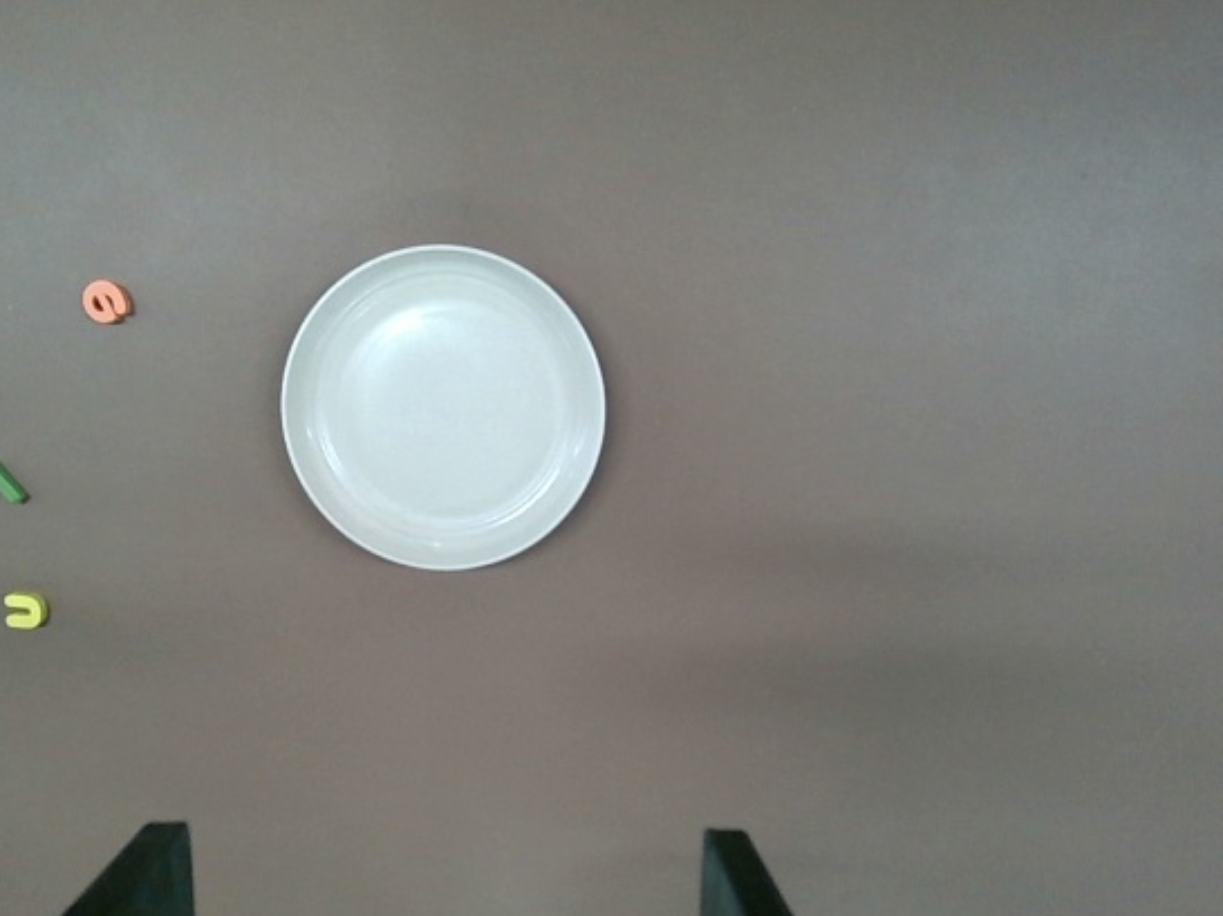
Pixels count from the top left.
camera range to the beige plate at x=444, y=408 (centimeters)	55.1
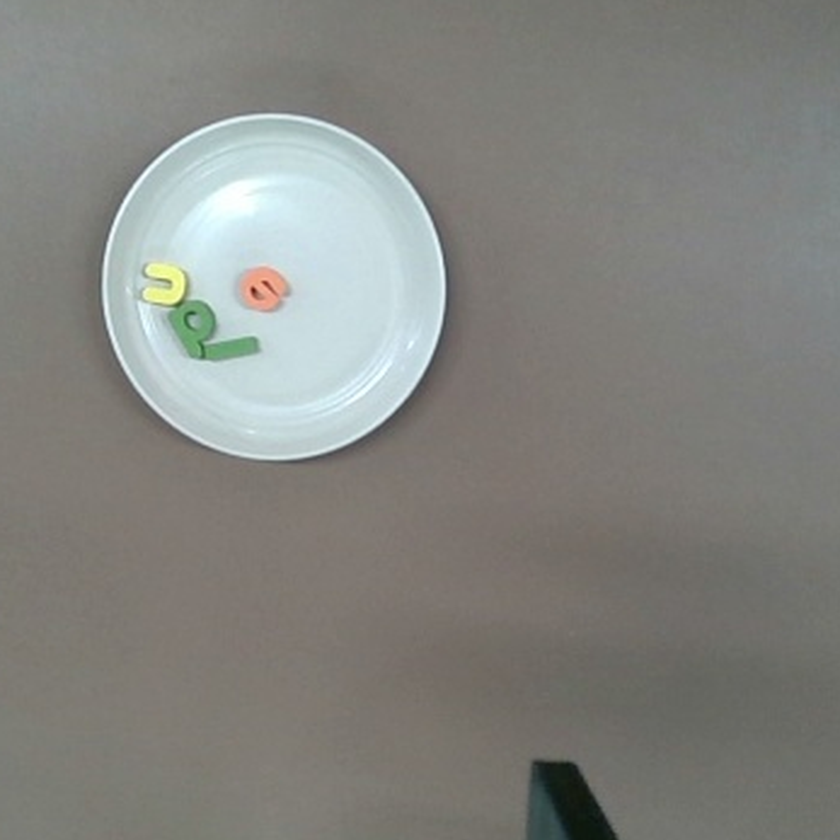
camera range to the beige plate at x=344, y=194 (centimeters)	54.7
